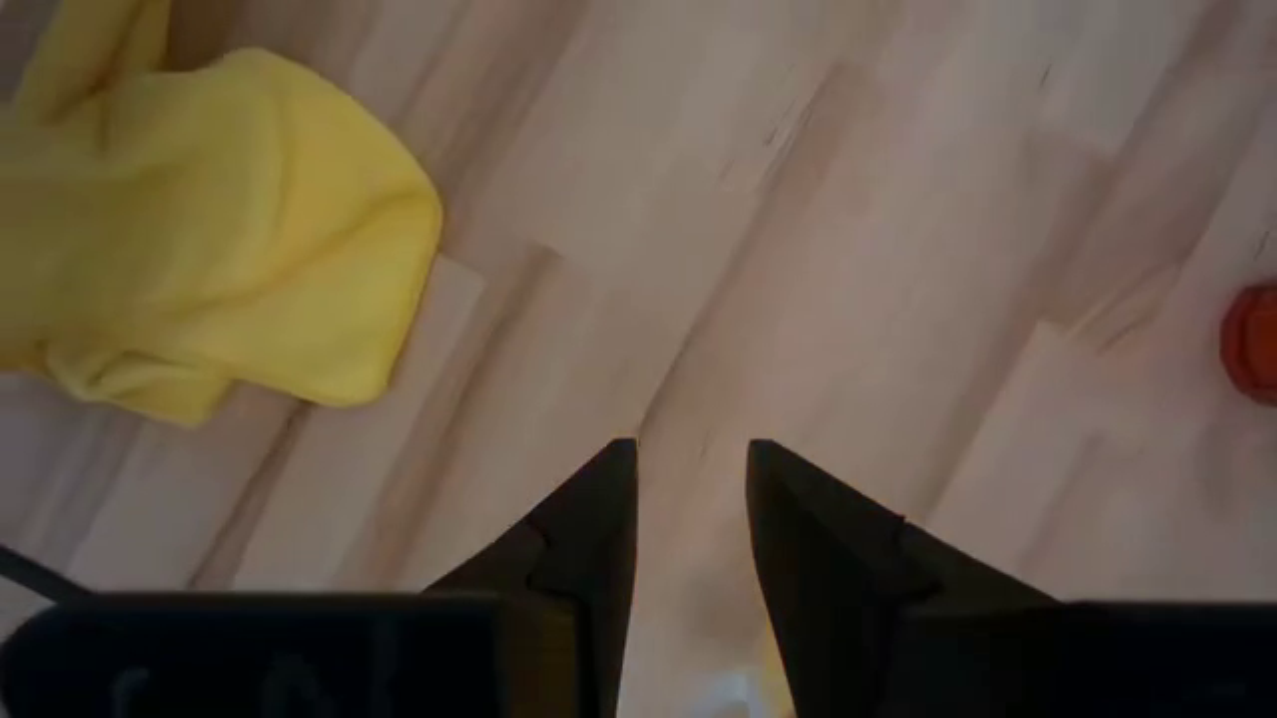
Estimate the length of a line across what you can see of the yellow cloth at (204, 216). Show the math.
True size ~ 16.4 cm
Edges: (140, 411), (260, 50)
Apparent size = sqrt((260 - 140)**2 + (411 - 50)**2) = 380 px
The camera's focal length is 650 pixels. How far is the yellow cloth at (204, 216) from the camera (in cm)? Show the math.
Depth = focal length * true size / apparent size = 650 * 16.4 / 380 = 28.1 cm
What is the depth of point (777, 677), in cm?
30.0
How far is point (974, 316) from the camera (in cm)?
29.5
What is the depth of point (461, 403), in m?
0.29
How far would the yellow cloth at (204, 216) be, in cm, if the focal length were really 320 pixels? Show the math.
Depth = focal length * true size / apparent size = 320 * 16.4 / 380 = 13.8 cm
